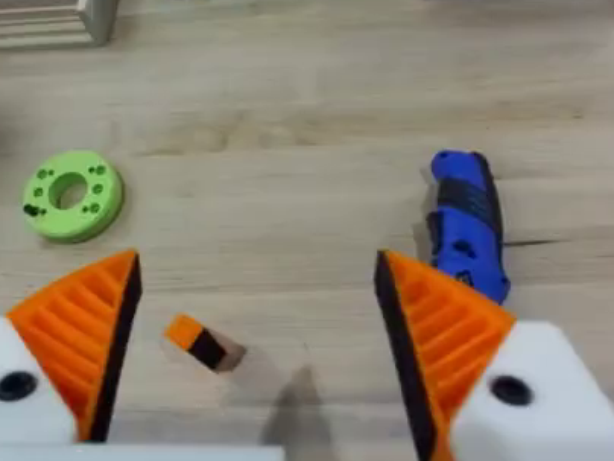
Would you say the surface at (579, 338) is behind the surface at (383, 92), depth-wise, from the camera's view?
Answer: No
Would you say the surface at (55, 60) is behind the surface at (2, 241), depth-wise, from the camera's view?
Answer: Yes
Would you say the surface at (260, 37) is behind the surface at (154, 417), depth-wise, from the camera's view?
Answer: Yes
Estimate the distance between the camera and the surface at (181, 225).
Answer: That's 19.0 in.
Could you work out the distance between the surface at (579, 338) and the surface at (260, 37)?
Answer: Roughly 15.5 in in a straight line.
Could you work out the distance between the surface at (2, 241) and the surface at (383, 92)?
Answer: roughly 15.0 in
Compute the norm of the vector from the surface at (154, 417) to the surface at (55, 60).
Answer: roughly 15.4 in
